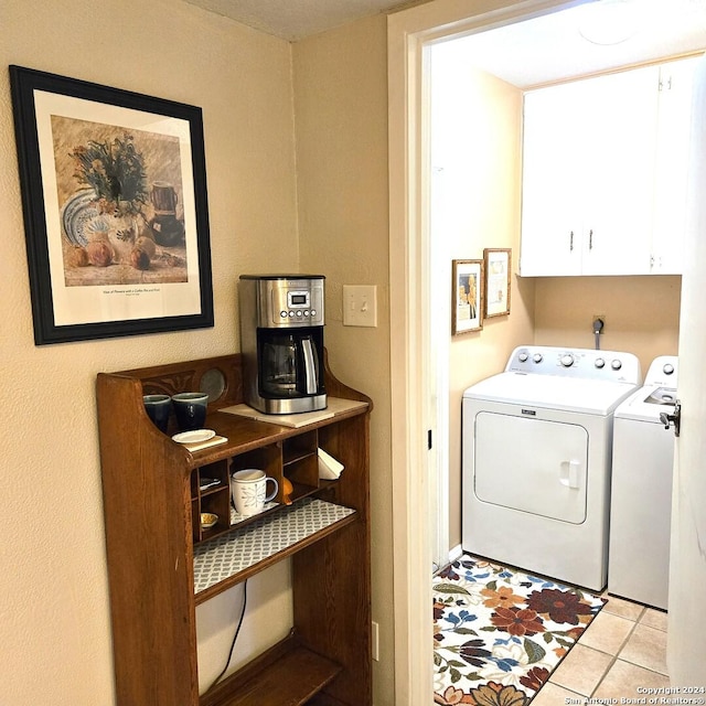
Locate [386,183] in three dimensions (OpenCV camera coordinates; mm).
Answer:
(96, -483, 1718)

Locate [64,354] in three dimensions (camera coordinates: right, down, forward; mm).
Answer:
(-664, 4, 1385)

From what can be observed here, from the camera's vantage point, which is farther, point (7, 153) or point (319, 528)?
point (319, 528)

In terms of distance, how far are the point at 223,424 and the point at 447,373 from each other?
144cm

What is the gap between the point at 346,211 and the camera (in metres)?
1.82

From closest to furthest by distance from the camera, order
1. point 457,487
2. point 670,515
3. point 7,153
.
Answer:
1. point 7,153
2. point 670,515
3. point 457,487

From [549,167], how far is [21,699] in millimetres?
3010

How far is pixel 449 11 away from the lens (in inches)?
60.1

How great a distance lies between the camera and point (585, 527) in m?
2.68

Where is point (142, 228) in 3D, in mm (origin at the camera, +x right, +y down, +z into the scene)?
(-528, -312, 1513)

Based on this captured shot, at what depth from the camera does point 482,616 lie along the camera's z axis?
2.54 meters

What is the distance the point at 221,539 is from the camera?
1573 millimetres

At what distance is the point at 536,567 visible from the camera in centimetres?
285

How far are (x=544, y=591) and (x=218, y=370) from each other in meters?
1.89

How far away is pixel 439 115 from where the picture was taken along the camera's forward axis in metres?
2.60

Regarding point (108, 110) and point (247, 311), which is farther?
point (247, 311)

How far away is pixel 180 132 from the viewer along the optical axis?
1.58m

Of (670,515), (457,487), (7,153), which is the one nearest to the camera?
(7,153)

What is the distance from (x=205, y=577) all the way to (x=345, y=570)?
58 cm

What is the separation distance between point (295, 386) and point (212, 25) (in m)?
1.01

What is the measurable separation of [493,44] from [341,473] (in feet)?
6.24

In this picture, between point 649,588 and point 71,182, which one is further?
point 649,588

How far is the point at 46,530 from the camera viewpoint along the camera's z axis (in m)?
1.38
